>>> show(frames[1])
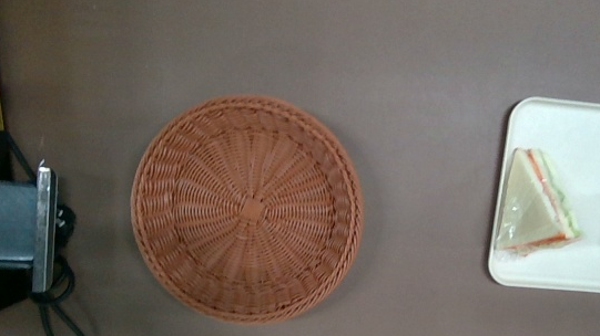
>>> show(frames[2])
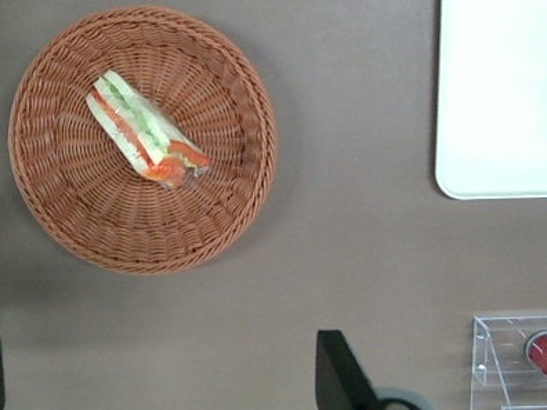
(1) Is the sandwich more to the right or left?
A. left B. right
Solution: A
